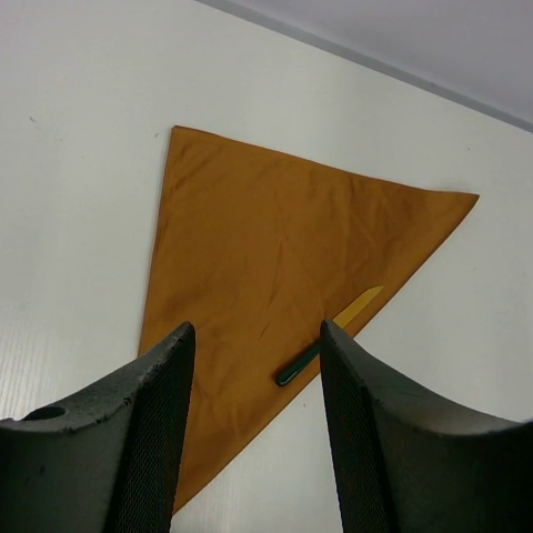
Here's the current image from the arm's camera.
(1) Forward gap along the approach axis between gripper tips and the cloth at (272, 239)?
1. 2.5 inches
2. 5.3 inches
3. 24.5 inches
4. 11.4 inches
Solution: 4. 11.4 inches
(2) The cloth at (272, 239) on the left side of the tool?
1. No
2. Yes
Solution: 1. No
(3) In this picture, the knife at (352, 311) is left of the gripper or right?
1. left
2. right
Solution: 2. right
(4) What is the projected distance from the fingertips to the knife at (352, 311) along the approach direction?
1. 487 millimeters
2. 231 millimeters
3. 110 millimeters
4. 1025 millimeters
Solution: 2. 231 millimeters
